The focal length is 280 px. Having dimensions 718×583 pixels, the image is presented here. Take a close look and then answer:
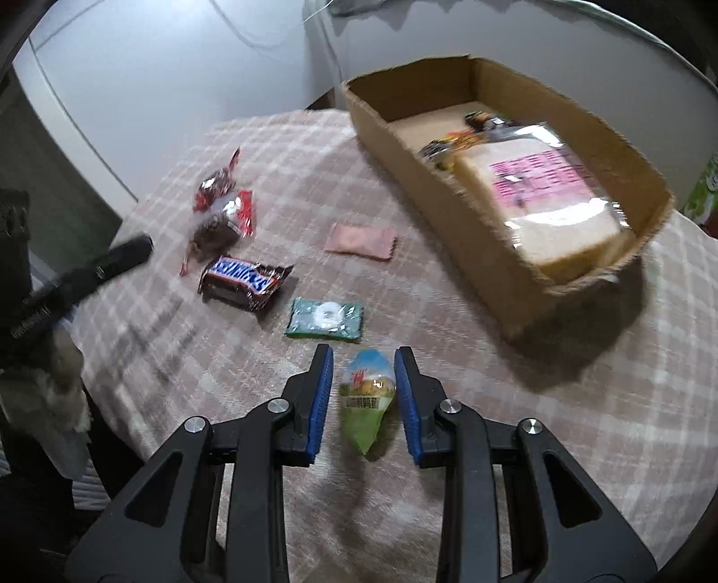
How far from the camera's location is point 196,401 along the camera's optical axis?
15.4 centimetres

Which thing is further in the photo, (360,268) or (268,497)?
(360,268)

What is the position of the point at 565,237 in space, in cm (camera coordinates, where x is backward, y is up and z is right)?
(-11.6, 2.5, 10.9)

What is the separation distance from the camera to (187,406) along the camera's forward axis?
0.501 ft

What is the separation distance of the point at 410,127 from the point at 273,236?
17.3cm

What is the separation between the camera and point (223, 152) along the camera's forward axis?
325 mm

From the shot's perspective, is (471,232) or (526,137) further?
(526,137)

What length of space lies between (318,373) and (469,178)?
144 millimetres

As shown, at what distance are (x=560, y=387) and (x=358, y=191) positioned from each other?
0.662 feet

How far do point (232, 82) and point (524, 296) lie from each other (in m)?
0.614

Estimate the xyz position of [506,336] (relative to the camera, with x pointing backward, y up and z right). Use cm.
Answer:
(-13.6, -2.9, 8.1)

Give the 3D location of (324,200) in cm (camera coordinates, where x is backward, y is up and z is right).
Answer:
(-22.2, 6.9, -3.0)

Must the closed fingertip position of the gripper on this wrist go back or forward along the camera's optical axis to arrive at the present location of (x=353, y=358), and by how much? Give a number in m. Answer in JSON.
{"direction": "forward", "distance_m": 0.021}

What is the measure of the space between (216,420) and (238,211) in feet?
0.549

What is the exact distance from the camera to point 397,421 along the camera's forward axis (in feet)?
0.422

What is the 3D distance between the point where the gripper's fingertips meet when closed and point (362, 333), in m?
0.030

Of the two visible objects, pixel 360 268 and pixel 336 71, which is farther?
pixel 336 71

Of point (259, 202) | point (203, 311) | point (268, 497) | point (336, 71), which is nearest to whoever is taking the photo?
point (268, 497)

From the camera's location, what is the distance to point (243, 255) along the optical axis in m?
0.212

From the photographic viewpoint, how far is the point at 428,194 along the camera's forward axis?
15.0 cm

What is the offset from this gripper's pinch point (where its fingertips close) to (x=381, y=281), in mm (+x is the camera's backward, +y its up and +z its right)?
(-44, 38, 12)

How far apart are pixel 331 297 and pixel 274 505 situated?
0.138m

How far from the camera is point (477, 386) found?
0.423 ft

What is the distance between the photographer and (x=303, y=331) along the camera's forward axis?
161 millimetres

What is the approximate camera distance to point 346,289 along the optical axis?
0.176 metres

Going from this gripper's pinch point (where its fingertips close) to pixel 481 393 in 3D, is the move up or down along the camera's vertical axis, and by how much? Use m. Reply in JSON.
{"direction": "down", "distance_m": 0.021}

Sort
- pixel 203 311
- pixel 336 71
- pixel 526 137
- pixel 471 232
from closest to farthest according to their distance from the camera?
1. pixel 471 232
2. pixel 526 137
3. pixel 203 311
4. pixel 336 71
